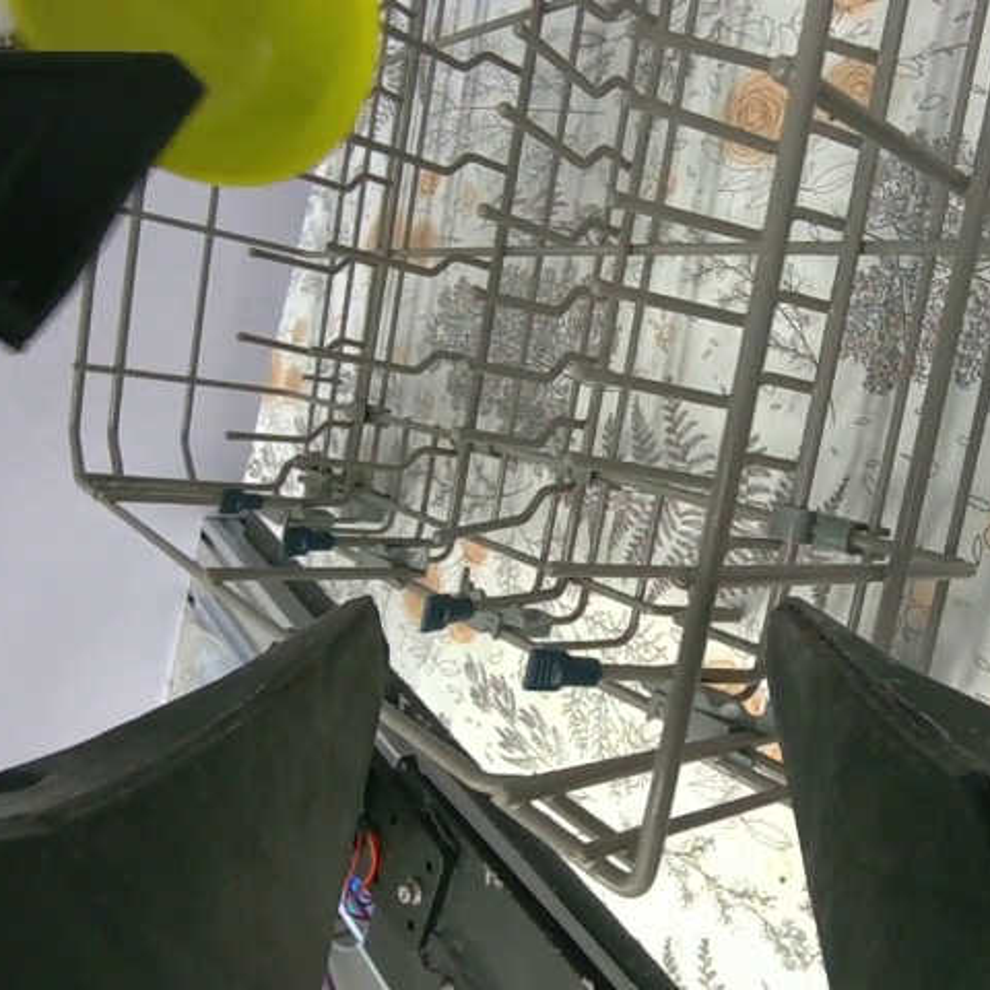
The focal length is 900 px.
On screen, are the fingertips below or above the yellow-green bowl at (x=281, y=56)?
Below
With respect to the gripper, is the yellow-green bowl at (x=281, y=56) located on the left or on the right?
Left
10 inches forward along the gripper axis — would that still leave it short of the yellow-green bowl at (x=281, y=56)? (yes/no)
No
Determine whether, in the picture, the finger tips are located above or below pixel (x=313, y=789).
Above
